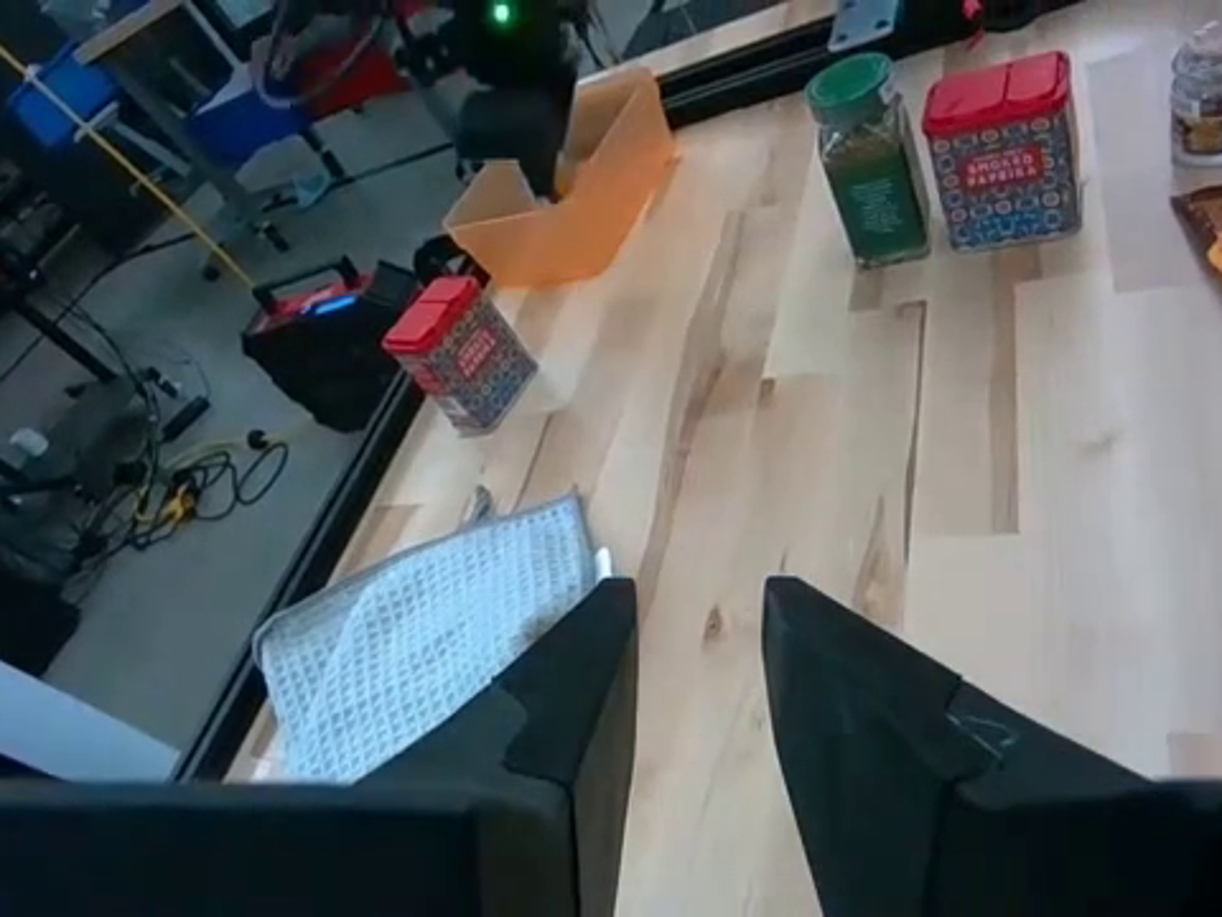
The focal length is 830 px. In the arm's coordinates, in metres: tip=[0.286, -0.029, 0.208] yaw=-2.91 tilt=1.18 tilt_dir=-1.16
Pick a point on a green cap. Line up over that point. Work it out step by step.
Green cap: at (849, 87)
Where the gripper would land: below the picture
Offset right in the picture: about 0.066 m
Offset up in the picture: about 0.368 m
Picture right, in the arm's axes = (cos(yaw), sin(yaw)) = (cos(-2.91), sin(-2.91)) = (-0.973, -0.230)
Picture up, in the arm's axes = (-sin(yaw), cos(yaw)) = (0.230, -0.973)
Move = offset right * picture right + offset up * picture up = 0.066 * (-0.973, -0.230) + 0.368 * (0.230, -0.973) = (0.020, -0.373) m
Goal = tip + move = (0.286, -0.029) + (0.020, -0.373) = (0.306, -0.402) m
Length of the move = sqrt(0.020^2 + (-0.373)^2) = 0.374 m
Lined up before moving (within 0.02 m)? 0.374 >= 0.02, so no
